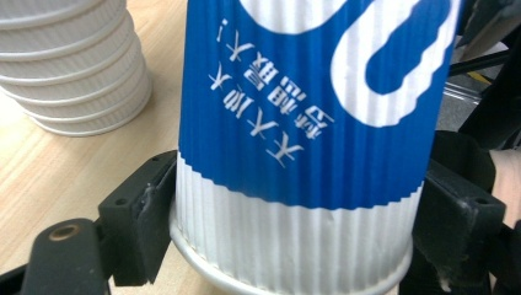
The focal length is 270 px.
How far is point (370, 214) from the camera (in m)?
0.056
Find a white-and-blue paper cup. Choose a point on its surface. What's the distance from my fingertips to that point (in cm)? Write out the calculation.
Where the fingertips would meet: pixel (283, 165), depth ≈ 11.4 cm
White-and-blue paper cup: pixel (315, 75), depth ≈ 4.7 cm
Forward = object depth - fingertip depth = 4.7 - 11.4 = -6.7 cm
Right of the fingertips ≈ 0.0 cm
Down from the fingertips ≈ -2.0 cm
Distance = √(forward² + right² + down²) = √((-6.7)² + 0.0² + (-2.0)²) = 7.0 cm
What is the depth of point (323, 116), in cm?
4.9
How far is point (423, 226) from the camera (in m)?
0.079
